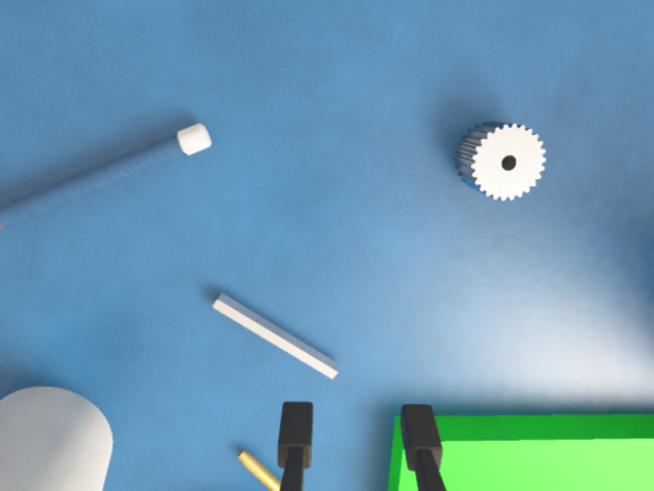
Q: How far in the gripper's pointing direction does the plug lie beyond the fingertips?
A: 6.9 cm ahead.
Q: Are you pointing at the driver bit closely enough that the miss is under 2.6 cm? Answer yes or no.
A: No.
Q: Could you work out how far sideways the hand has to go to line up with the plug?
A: It comes to 4.3 cm left.
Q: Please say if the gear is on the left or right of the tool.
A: Right, that's it.
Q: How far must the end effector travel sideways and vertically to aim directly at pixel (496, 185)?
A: 5.9 cm right and 4.1 cm up, roughly.
